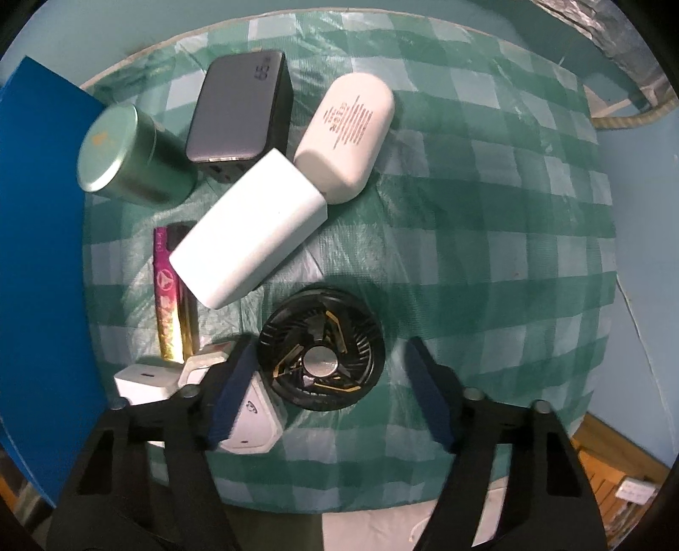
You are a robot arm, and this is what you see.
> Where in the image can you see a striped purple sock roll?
I don't see a striped purple sock roll.
> From the viewpoint of this shot, is the point at <316, 241> under 300 mm away?
Yep
> Tell me which of the point at <234, 190> and the point at <372, 274> sits nearer to the lens. Tell me briefly.
The point at <234, 190> sits closer.
> What is the direct line distance between the green tin near <123, 156> and the point at <182, 121>? Measure in millimetres. Roughly is fine. Tell me briefly.
About 81 mm.
> Check whether the camera can see a black round fan.
Yep
> depth from camera for the beige oval case
Measure in millimetres. Roughly is fine. Tell me briefly.
About 106 mm from the camera.
> Do you see a pink stick anywhere?
Yep
